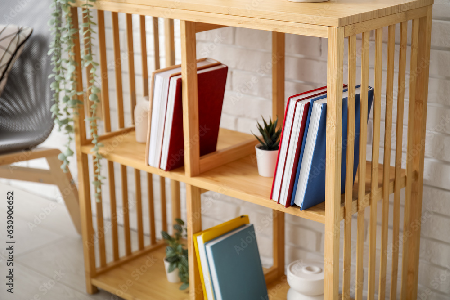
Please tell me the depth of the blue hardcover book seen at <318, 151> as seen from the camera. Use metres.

1.31 m from the camera.

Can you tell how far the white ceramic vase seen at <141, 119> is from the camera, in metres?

The depth is 1.65 m.

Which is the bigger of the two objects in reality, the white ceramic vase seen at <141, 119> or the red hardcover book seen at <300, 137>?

Probably the red hardcover book.

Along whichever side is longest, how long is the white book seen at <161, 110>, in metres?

It's 0.19 m long.

